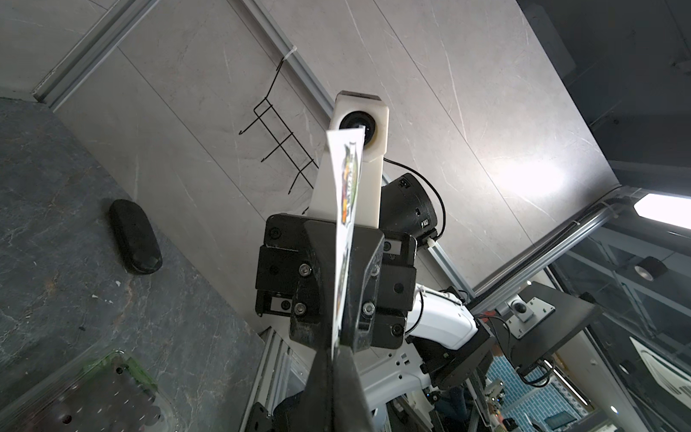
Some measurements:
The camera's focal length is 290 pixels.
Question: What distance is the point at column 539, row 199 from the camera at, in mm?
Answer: 752 mm

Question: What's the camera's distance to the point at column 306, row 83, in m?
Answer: 0.64 m

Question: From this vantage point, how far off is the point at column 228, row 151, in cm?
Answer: 69 cm

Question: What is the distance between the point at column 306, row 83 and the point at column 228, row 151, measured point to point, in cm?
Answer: 24 cm

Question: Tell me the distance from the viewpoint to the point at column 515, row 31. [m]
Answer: 0.66 m

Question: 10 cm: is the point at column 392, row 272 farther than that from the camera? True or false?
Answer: True

